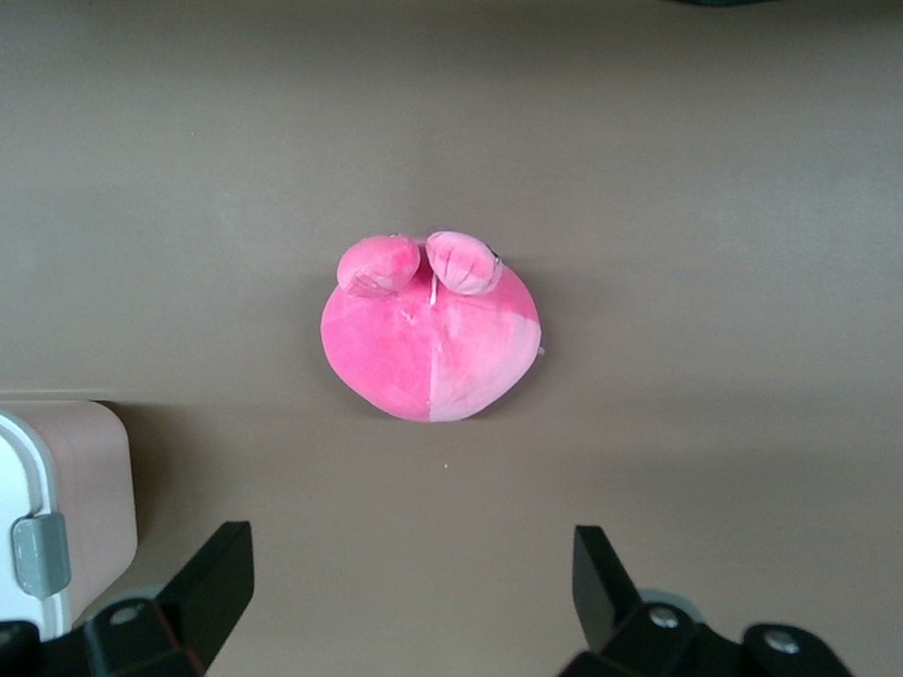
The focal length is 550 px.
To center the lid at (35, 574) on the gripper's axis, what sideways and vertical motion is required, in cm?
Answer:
left 32.0 cm and down 15.6 cm
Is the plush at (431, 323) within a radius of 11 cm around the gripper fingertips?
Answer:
no
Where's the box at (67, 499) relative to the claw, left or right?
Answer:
left
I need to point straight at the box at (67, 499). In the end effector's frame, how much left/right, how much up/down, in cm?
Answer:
left 31.4 cm and down 10.8 cm
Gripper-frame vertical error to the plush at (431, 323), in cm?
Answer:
up 4.2 cm
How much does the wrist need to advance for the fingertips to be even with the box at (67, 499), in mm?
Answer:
285 mm
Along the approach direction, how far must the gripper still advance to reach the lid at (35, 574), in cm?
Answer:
25.3 cm
